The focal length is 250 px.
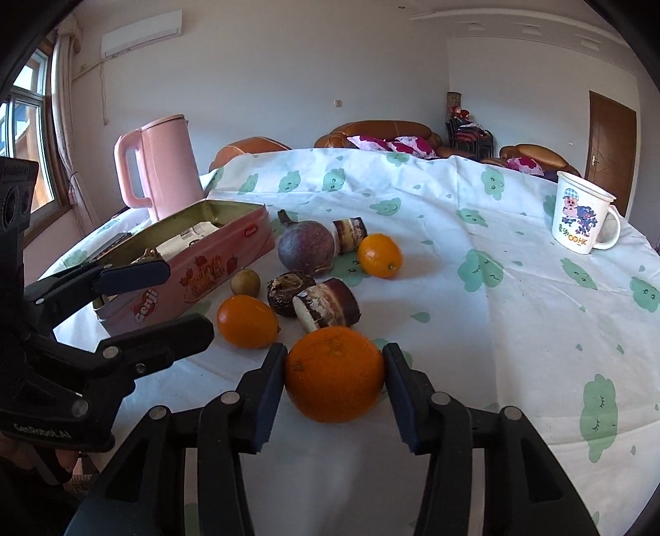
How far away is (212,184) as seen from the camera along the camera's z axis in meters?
0.52

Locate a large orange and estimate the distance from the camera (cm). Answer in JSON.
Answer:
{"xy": [334, 373], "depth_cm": 9.5}

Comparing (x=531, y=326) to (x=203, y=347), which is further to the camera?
(x=531, y=326)

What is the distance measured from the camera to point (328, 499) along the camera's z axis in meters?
0.08

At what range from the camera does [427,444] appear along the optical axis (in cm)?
6.1

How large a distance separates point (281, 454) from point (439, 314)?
0.14m

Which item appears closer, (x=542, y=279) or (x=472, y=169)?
(x=542, y=279)

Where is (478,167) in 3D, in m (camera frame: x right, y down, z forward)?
(0.250, -0.201, 0.351)

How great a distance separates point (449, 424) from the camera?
0.200 ft

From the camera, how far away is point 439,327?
159mm

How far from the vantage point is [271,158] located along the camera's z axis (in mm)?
493

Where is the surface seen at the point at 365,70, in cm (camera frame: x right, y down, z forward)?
(40.8, -272.9, 236.0)

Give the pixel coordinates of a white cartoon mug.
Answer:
(584, 219)

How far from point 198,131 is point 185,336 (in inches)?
99.88

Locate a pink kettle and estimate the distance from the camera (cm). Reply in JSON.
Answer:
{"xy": [159, 165], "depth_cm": 37.8}

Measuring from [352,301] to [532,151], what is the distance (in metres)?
4.08

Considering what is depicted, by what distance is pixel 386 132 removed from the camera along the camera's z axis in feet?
8.75

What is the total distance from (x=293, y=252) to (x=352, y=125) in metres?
2.94

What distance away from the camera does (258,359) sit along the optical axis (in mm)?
151
